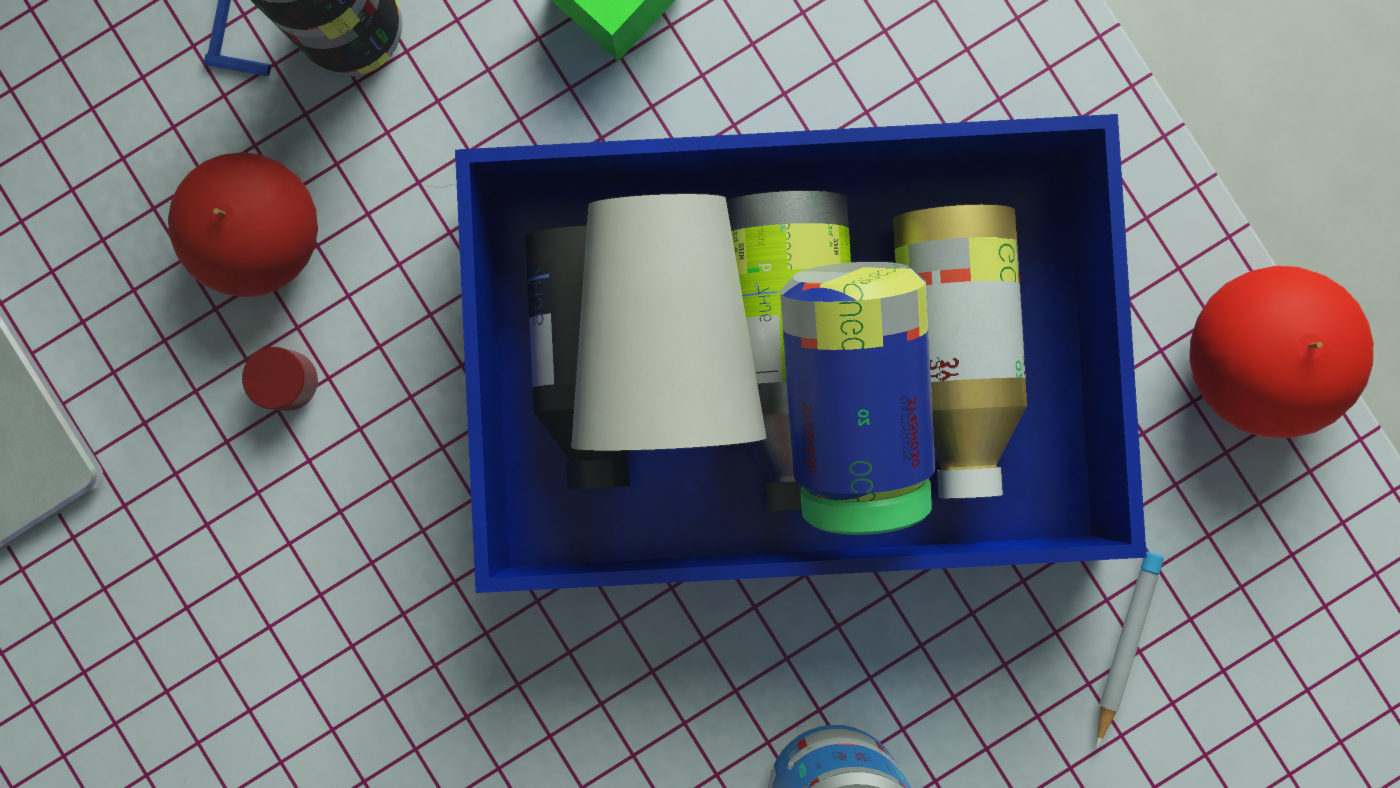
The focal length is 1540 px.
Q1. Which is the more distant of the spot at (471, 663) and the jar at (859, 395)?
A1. the spot at (471, 663)

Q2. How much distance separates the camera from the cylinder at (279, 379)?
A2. 740 mm

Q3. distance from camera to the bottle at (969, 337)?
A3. 705 mm

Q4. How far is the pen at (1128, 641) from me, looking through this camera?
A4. 750 mm

